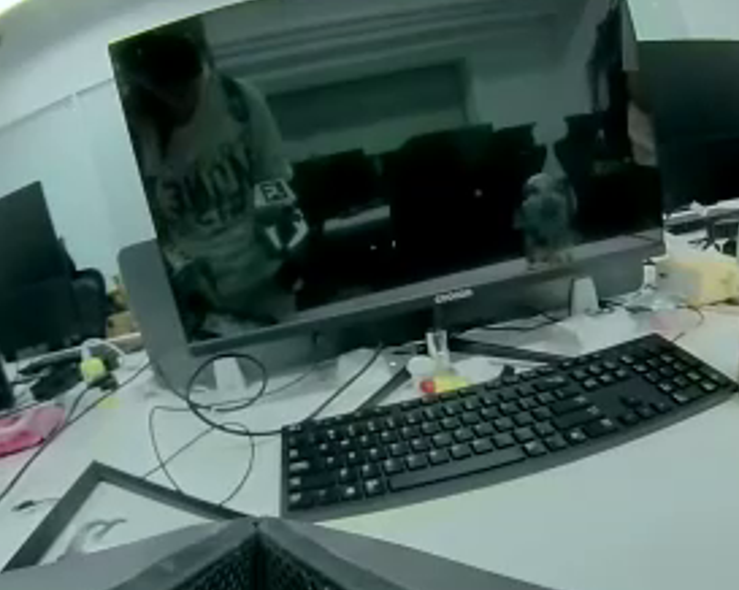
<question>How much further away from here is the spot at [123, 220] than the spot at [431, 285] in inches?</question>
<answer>89.2</answer>
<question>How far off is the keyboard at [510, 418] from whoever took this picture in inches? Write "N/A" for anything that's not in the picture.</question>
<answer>14.2</answer>
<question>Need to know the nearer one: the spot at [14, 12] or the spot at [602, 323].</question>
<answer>spot at [602, 323]</answer>
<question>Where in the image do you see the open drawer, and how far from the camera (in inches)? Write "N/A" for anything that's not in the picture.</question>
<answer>N/A</answer>
